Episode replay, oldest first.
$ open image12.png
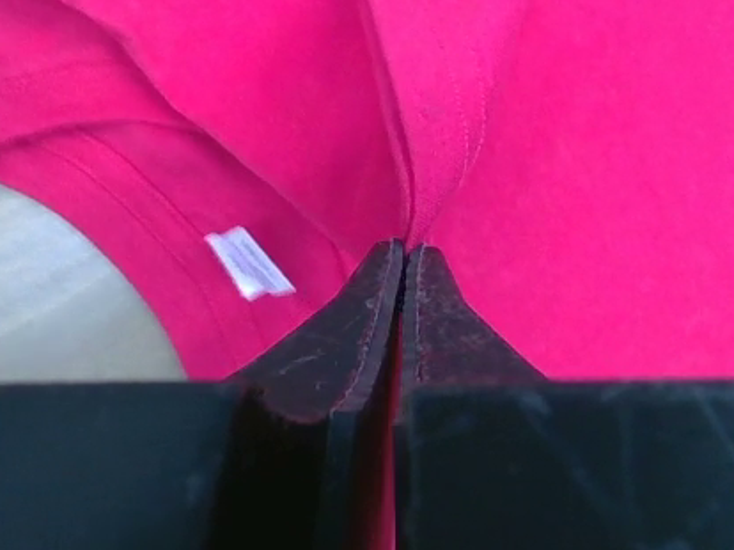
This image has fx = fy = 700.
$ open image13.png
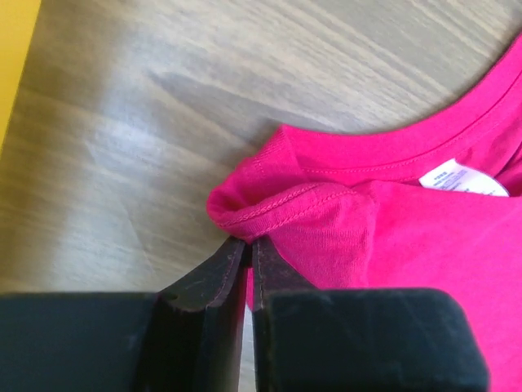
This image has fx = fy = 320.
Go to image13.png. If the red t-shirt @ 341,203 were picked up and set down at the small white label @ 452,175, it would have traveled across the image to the right.
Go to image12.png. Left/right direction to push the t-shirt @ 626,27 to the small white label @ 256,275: left.
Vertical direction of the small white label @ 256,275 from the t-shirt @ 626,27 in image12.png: down
